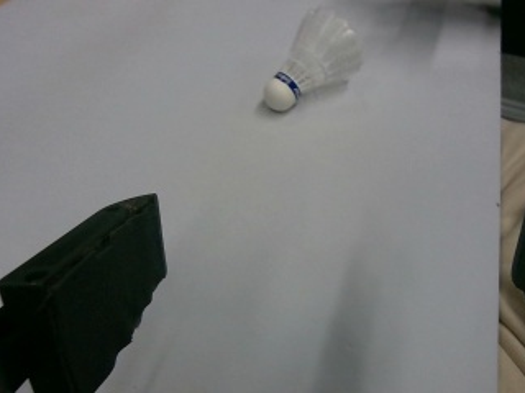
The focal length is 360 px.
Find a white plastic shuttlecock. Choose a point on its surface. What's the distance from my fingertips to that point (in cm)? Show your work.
Where the fingertips would meet: at (335, 220), depth ≈ 11.4 cm
White plastic shuttlecock: at (324, 61), depth ≈ 27.5 cm
Ahead = object depth - fingertip depth = 27.5 - 11.4 = 16.1 cm
Right of the fingertips ≈ 0.5 cm
Down from the fingertips ≈ -11.2 cm
Straight-line distance = √(ahead² + right² + down²) = √(16.1² + 0.5² + (-11.2)²) = 19.6 cm
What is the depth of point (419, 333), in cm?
18.8
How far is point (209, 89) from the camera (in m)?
0.30
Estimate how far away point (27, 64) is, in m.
0.31
